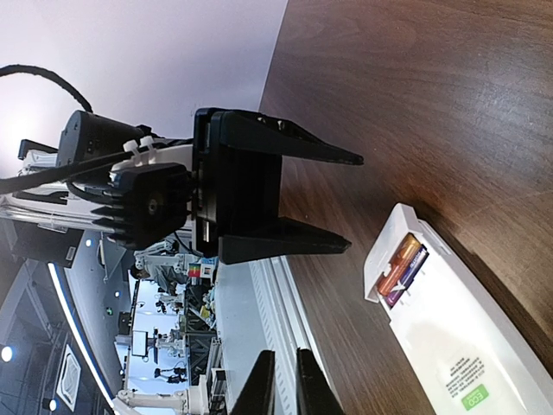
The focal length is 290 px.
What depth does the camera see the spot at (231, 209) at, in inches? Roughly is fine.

7

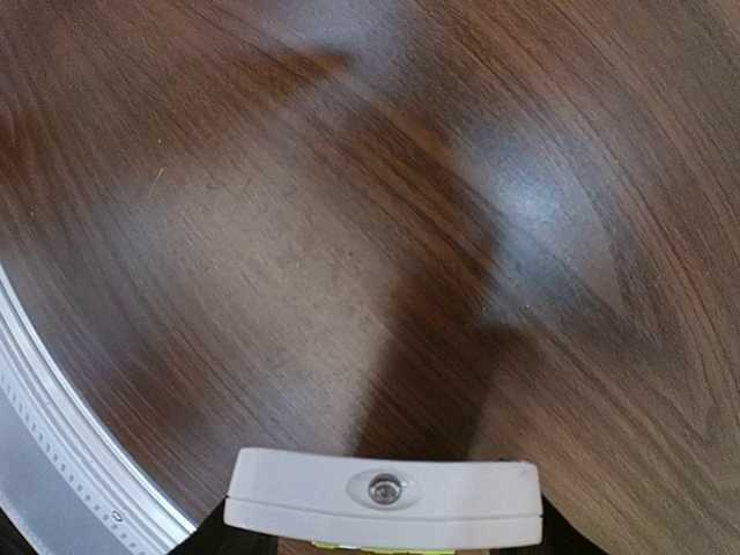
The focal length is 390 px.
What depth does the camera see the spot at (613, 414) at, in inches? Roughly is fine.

5

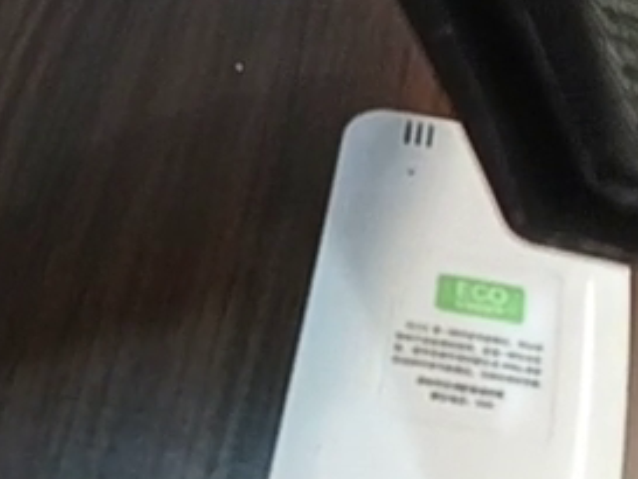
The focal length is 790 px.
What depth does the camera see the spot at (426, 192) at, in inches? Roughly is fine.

6

